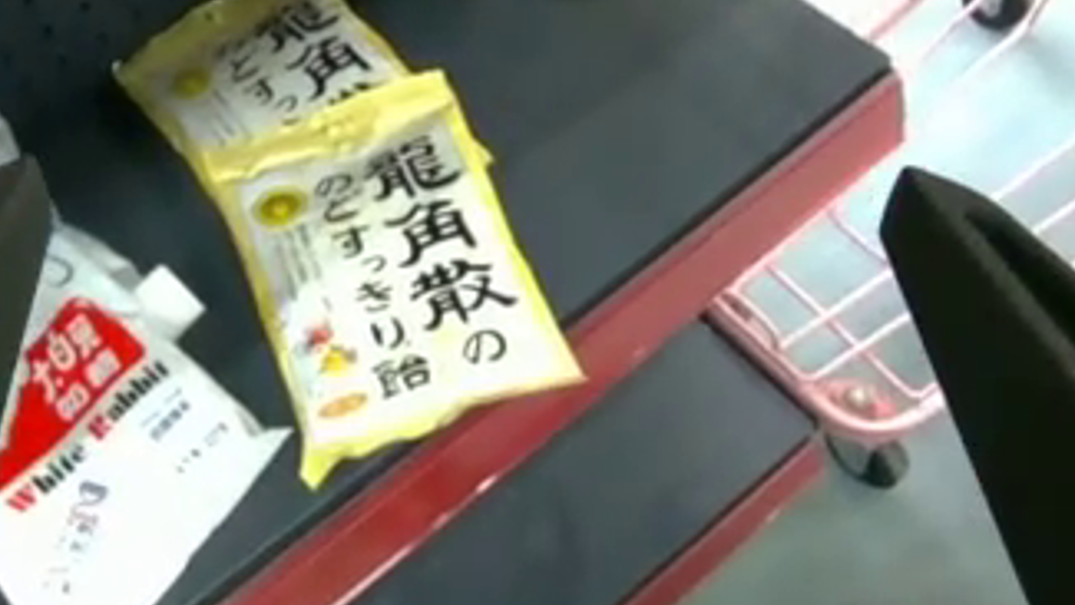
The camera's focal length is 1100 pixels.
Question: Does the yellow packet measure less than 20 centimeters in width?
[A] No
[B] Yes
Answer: [B] Yes

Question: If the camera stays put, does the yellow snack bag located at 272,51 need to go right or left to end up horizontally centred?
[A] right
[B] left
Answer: [A] right

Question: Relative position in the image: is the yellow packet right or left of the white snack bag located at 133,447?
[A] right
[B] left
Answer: [A] right

